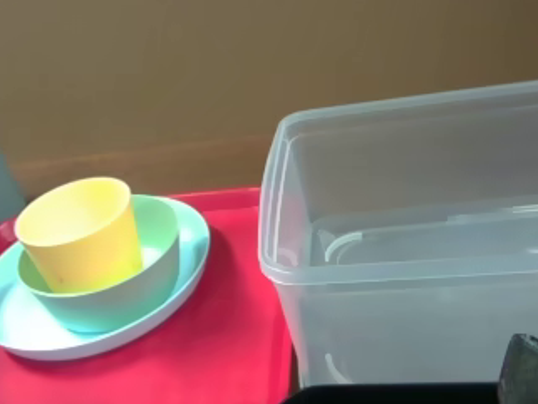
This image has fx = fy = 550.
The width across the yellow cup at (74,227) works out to 6.7cm.
